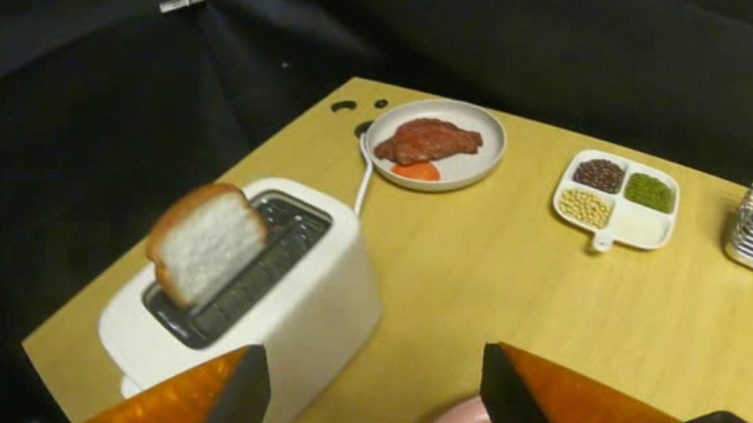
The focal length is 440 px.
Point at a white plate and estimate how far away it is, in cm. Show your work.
Location: (477, 166)
Edges: (361, 145), (504, 145)
Apparent size = 504 - 361 = 143 px
Actual size ~ 21.4 cm
Depth = focal length * actual size / apparent size = 440 * 21.4 / 143 = 65.8 cm
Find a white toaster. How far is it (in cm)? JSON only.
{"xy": [292, 303], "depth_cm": 28.3}
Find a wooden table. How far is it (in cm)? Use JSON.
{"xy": [716, 317], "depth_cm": 36.0}
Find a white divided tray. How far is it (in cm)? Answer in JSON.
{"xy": [619, 201], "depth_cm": 50.1}
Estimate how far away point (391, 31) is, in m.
0.761
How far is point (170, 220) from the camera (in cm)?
26.8
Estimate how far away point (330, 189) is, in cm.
61.2
